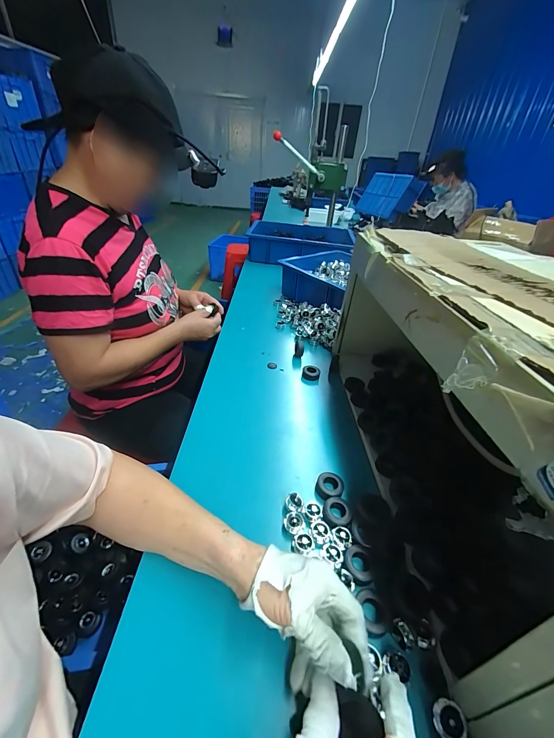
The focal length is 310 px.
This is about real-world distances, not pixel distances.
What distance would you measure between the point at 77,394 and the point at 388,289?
0.701 meters

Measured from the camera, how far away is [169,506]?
1.090 feet

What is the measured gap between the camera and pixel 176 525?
32.0cm

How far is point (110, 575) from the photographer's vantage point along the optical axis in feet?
1.743

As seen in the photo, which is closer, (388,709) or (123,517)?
(388,709)

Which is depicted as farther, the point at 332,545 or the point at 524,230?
the point at 524,230

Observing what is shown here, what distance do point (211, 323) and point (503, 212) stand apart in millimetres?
1092

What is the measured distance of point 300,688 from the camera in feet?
0.876

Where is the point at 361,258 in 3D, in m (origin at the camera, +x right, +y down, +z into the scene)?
(0.149, -0.200, 0.547)

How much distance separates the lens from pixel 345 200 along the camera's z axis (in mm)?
2424

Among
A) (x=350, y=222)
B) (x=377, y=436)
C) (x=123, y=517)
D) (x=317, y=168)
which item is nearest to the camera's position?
(x=123, y=517)

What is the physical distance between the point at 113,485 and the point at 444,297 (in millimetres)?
411

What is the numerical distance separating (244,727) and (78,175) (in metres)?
0.777

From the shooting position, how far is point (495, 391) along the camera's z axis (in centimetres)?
23.1

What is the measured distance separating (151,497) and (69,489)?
8.0 centimetres

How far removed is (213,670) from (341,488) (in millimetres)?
231

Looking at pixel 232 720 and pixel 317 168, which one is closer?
pixel 232 720

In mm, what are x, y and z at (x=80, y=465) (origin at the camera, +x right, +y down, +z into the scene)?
(-208, 100, 324)

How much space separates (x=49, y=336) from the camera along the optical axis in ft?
1.783

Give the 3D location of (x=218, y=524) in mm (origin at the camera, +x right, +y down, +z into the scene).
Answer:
(-60, 159, 320)

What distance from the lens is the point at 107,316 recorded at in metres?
0.570

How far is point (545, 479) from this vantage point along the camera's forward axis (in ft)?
0.652

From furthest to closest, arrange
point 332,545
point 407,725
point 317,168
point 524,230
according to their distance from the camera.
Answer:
point 317,168 → point 524,230 → point 332,545 → point 407,725
